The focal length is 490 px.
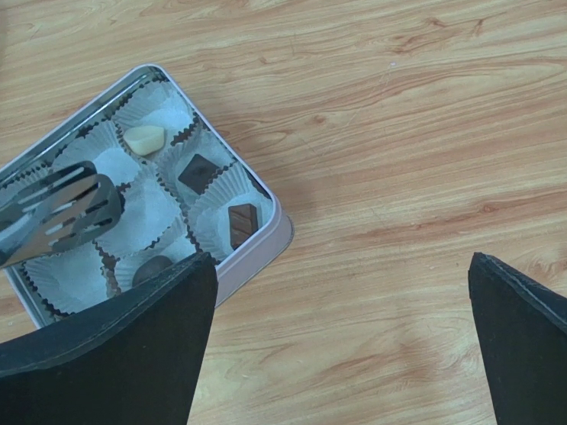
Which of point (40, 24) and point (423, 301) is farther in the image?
point (40, 24)

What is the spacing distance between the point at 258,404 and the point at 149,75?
0.277 m

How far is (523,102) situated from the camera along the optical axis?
0.390 metres

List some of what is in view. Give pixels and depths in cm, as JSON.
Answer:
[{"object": "paper cups", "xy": [145, 202], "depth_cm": 40.4}]

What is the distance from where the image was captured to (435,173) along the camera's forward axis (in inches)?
15.25

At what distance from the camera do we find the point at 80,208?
1.217 feet

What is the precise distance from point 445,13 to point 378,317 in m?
0.282

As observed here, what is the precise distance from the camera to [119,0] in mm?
522

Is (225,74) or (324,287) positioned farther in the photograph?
(225,74)

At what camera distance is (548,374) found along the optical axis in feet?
0.279

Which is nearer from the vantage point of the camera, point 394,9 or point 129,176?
point 129,176

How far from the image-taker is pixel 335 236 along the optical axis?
0.389 m

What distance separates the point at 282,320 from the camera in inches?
14.87

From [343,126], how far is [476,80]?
0.121 m

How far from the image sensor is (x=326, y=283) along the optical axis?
0.379 metres

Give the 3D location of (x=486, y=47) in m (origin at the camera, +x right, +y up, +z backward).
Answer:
(0.179, 0.146, -0.414)

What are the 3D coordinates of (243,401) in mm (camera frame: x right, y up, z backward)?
(-27, -138, -365)

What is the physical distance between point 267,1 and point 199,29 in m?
0.071
